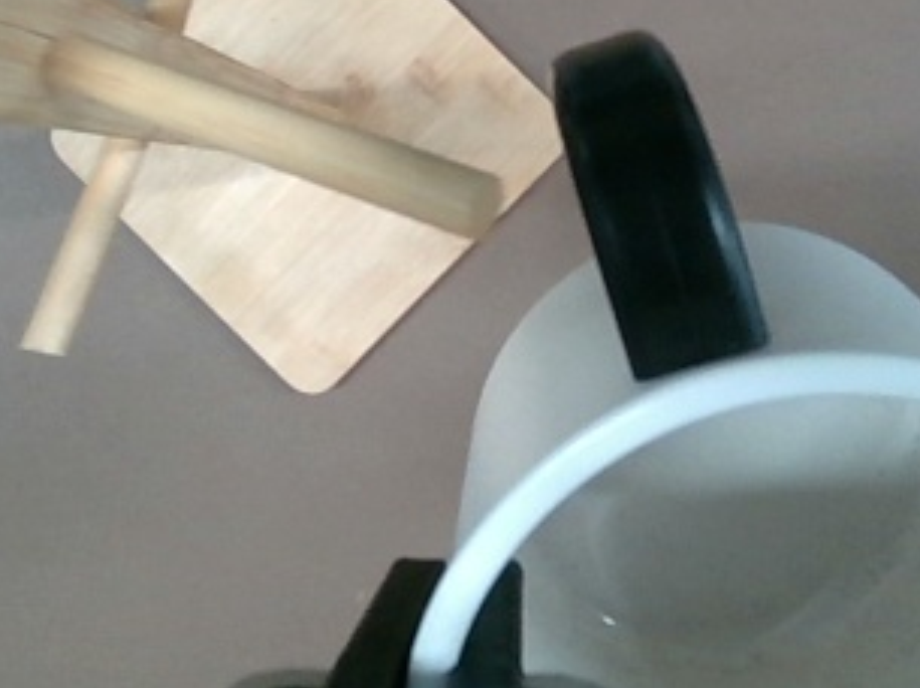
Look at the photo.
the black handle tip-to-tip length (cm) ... 4
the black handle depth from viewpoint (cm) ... 12
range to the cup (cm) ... 19
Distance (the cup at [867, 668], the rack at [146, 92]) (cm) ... 15
